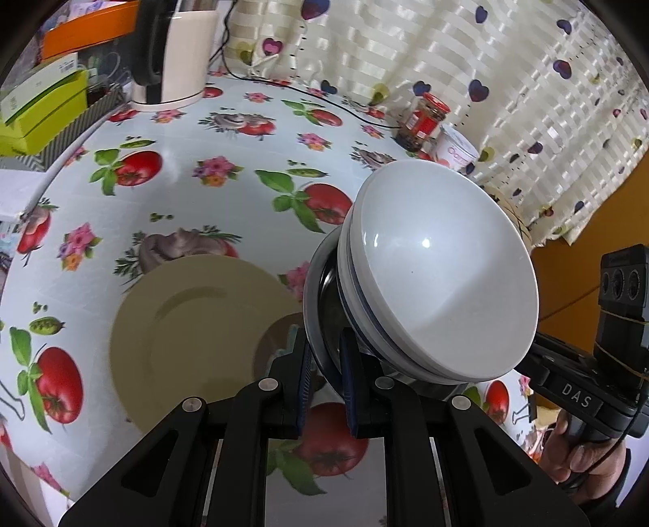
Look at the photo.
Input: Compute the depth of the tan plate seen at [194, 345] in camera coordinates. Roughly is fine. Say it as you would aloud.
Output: Six inches
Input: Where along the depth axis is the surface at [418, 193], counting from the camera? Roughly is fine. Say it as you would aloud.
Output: Five inches
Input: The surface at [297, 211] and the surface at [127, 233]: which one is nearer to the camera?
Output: The surface at [127, 233]
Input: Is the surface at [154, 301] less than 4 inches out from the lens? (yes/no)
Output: No
